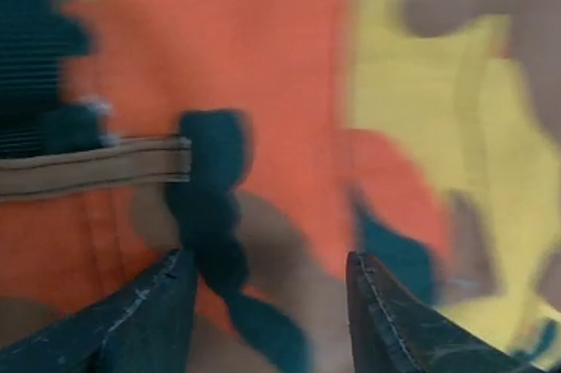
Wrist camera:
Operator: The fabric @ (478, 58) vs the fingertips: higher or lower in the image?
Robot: In the image, the fabric @ (478, 58) appears higher than the fingertips.
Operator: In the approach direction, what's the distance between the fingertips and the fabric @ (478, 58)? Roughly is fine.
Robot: About 3 inches along the axis.
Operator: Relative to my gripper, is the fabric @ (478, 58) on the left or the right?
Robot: Should be right.
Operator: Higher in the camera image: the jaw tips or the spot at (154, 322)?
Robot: In the camera image, the jaw tips appear higher than the spot at (154, 322).
